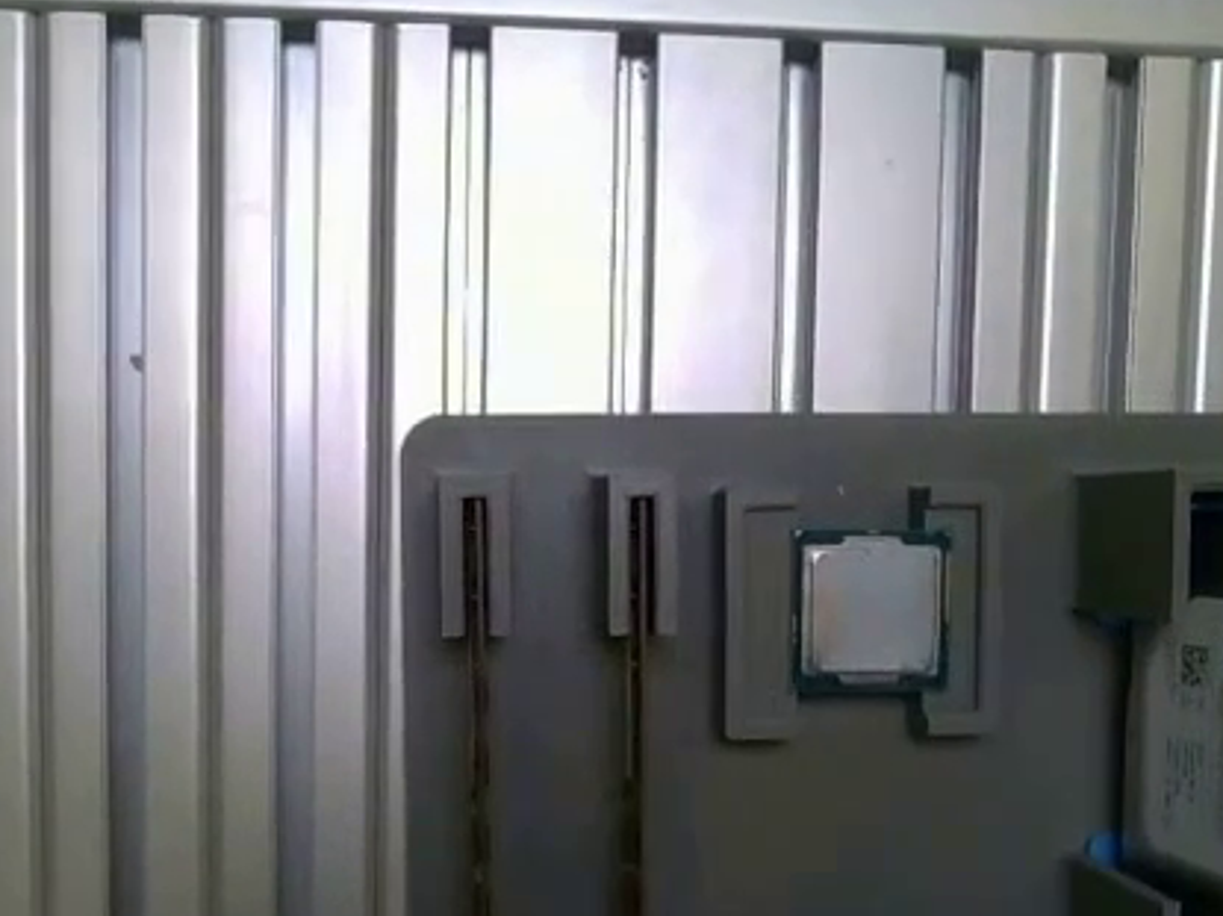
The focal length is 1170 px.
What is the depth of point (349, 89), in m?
0.269
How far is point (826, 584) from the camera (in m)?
0.261
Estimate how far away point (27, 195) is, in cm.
26.6
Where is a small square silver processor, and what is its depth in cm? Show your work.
Pixel: (870, 587)
Endpoints: (870, 534), (870, 684)
Apparent span = 684 - 534 = 150 px
Physical span: about 3.4 cm
Depth = focal length * physical span / apparent span = 1170 * 3.4 / 150 = 26.5 cm
